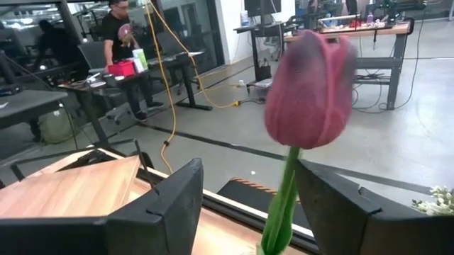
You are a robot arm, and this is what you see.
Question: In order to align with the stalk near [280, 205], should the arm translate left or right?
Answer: Right for the stalk near [280, 205].

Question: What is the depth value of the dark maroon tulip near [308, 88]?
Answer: 100 millimetres, roughly.

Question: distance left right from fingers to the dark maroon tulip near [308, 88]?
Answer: Around 23 millimetres right.

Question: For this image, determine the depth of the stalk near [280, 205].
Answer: Estimated at 116 millimetres.

